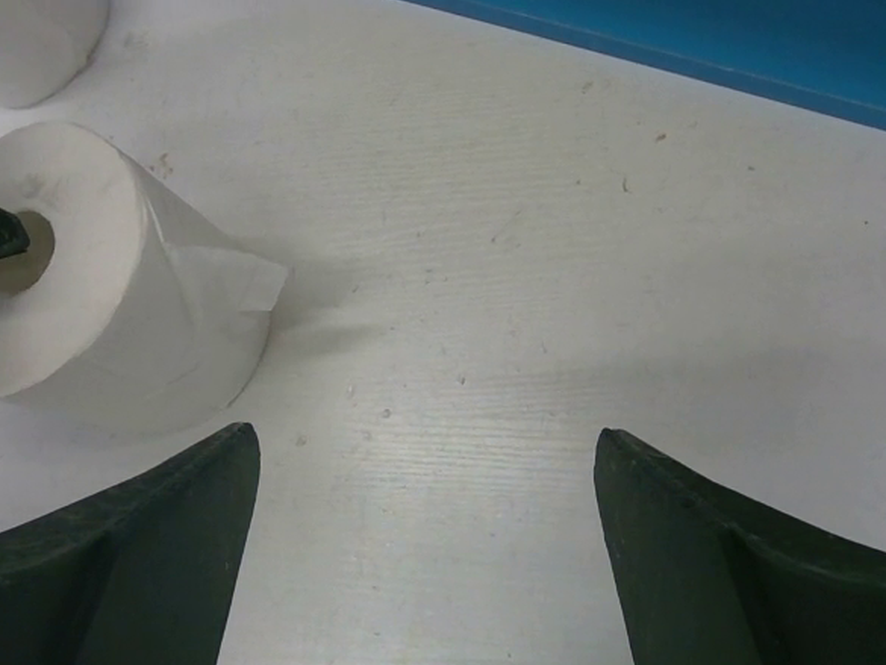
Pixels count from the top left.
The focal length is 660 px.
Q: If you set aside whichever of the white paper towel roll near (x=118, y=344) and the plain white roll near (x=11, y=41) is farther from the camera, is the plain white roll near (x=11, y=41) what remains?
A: no
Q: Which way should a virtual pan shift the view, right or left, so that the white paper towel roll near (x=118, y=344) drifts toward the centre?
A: left
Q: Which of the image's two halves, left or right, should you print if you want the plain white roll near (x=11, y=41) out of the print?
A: right
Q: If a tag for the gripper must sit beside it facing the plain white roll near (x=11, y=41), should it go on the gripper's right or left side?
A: left
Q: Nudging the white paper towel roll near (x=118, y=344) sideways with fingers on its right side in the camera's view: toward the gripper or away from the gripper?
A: away from the gripper
